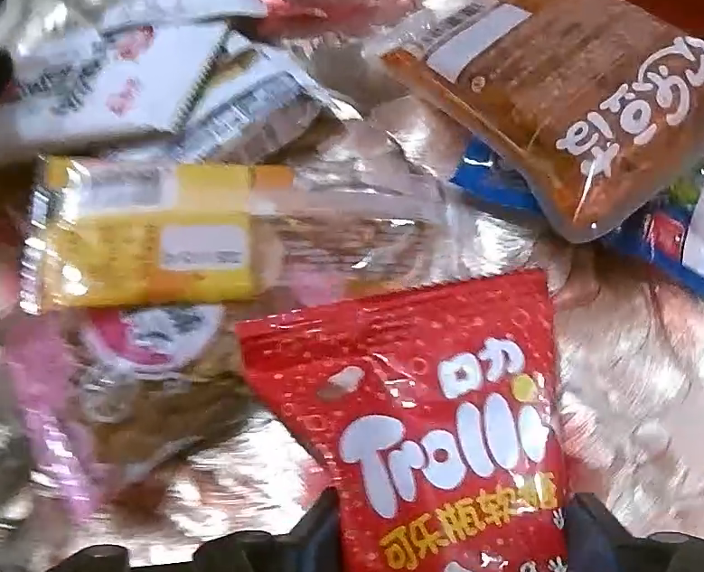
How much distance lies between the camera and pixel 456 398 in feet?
0.461

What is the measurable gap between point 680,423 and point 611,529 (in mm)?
82

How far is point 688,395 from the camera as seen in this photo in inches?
6.78

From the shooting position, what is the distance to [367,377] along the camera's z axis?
143 millimetres

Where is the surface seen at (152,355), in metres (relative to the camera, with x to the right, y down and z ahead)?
(-0.051, 0.017, 0.165)

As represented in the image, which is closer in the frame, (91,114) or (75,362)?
(75,362)

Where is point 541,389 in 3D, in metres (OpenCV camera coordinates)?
(0.041, 0.023, 0.141)

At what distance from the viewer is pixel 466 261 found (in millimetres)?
200

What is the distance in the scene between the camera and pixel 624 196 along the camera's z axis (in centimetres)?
16.2

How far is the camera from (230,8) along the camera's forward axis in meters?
0.235

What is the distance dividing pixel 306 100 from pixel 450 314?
0.097 metres

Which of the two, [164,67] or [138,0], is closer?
[164,67]

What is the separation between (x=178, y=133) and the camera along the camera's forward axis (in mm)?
205

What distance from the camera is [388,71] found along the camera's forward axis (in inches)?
9.44

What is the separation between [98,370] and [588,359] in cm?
13.3

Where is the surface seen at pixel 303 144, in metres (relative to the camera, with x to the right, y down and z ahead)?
(-0.017, -0.048, 0.226)

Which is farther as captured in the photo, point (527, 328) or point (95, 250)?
point (95, 250)

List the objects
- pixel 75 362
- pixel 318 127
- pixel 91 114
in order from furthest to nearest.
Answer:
pixel 318 127, pixel 91 114, pixel 75 362

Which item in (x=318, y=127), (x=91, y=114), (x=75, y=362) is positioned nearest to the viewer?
(x=75, y=362)

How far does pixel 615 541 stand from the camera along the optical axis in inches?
3.81

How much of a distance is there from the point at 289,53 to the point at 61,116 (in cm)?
9.0

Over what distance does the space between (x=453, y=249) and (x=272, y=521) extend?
9.5 cm
